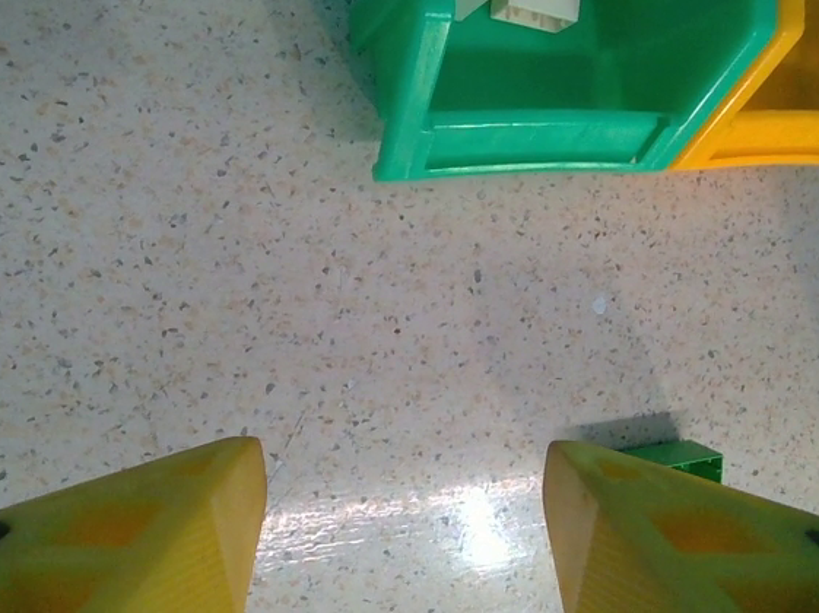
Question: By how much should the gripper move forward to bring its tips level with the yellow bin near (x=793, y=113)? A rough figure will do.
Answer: 16 centimetres forward.

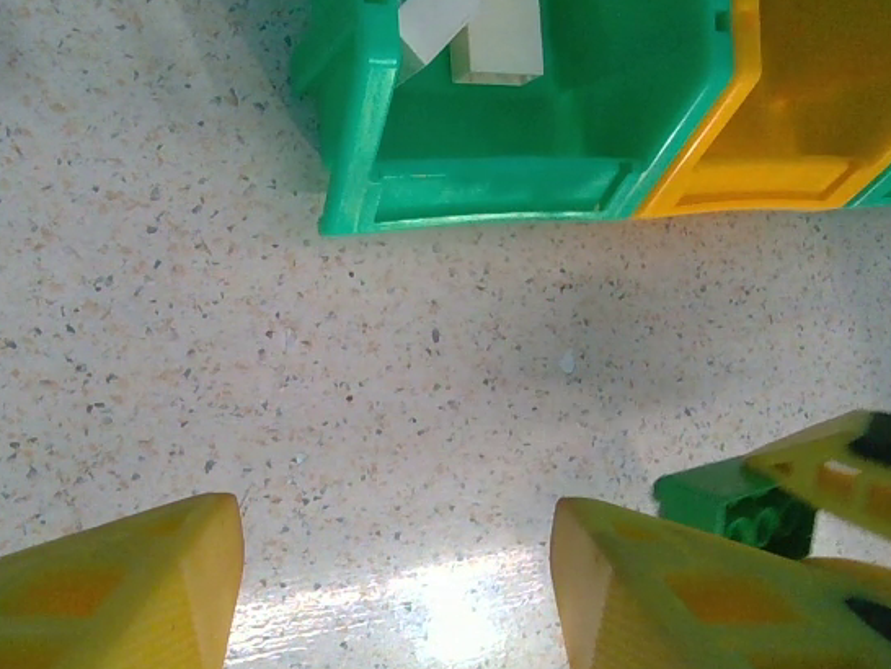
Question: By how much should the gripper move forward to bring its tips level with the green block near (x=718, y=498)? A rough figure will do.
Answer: 7 centimetres forward.

